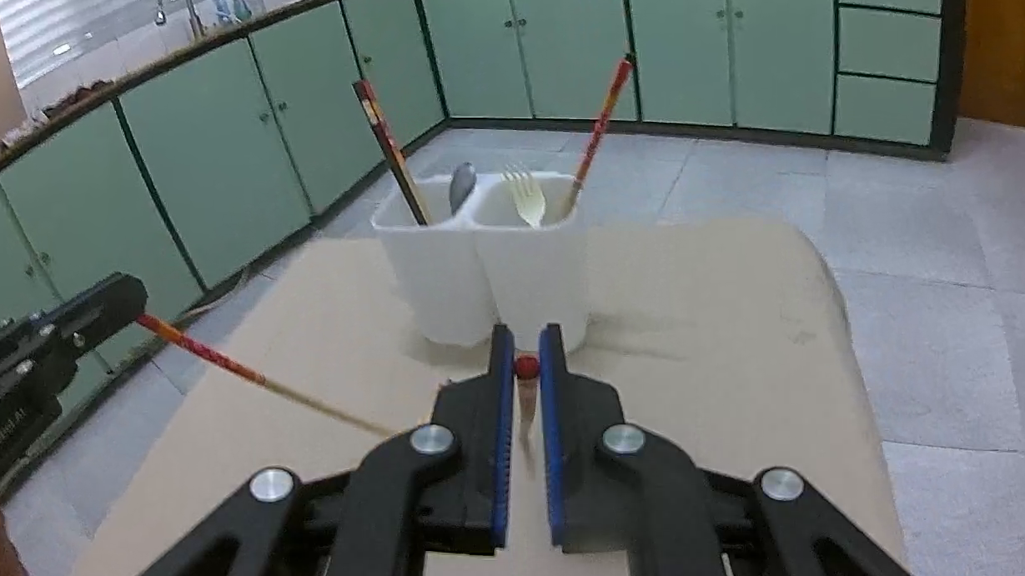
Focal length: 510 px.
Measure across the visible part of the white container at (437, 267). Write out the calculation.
True size ≈ 13.6 cm
Edges: (424, 180), (442, 343)
Size in the image = √((442 − 424)² + (343 − 180)²) = 164 px
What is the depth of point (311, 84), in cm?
164.3
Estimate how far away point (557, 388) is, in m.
0.10
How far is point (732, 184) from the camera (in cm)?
149.6
